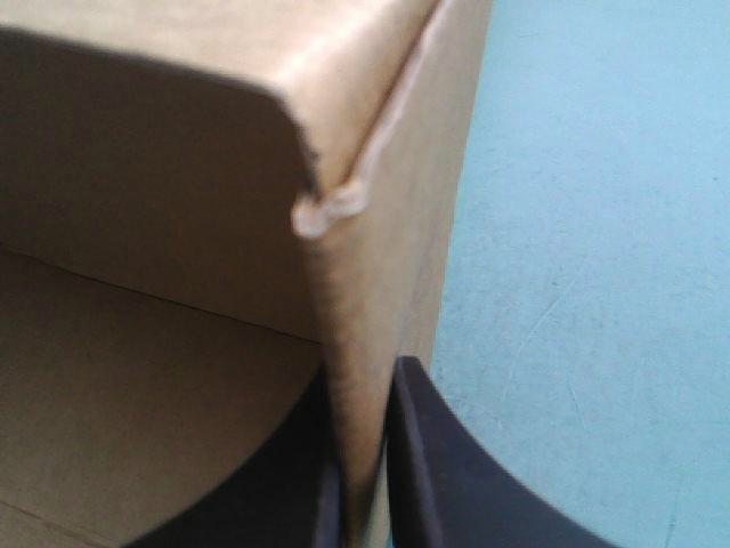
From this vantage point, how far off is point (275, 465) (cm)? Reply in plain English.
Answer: Looking through the camera, point (275, 465) is about 7.7 cm away.
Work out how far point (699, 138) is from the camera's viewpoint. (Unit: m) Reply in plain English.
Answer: From the viewpoint of this photo, point (699, 138) is 0.328 m away.
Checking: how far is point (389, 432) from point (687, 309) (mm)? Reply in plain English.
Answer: Point (687, 309) lies at a distance from point (389, 432) of about 214 mm.
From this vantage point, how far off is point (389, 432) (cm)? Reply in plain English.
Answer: Seen from the camera, point (389, 432) lies at a depth of 10.1 cm.
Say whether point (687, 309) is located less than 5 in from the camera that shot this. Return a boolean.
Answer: False
